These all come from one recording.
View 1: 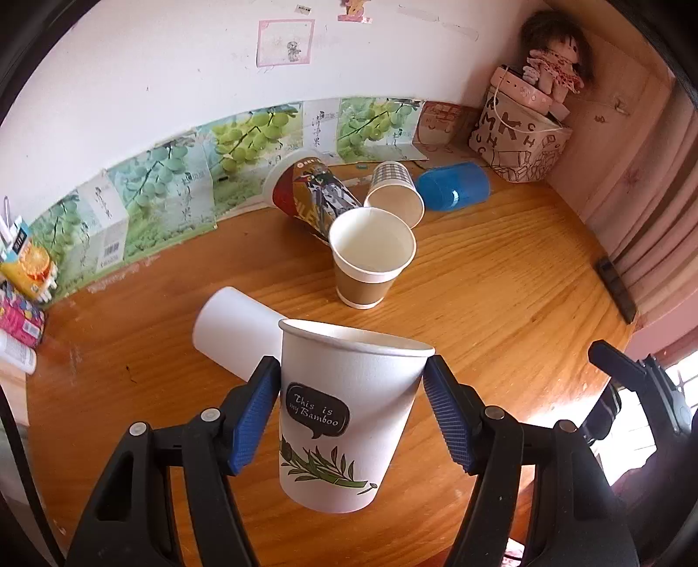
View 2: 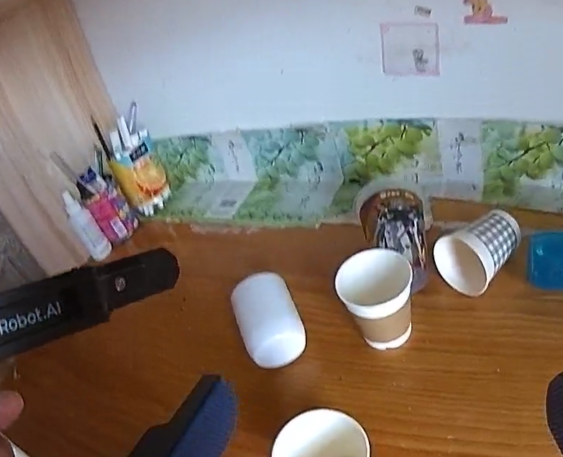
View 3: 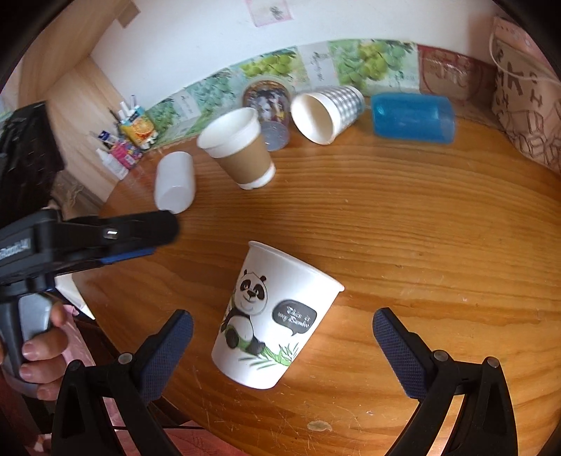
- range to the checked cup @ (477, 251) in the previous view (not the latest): 40.3 centimetres
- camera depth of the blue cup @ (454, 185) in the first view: 32.9 centimetres
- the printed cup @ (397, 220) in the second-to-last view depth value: 46.6 centimetres
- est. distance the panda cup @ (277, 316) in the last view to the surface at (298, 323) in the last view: 1.3 centimetres
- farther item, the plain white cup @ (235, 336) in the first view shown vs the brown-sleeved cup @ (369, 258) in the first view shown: the brown-sleeved cup
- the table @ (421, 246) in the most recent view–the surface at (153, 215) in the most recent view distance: 19.7 centimetres
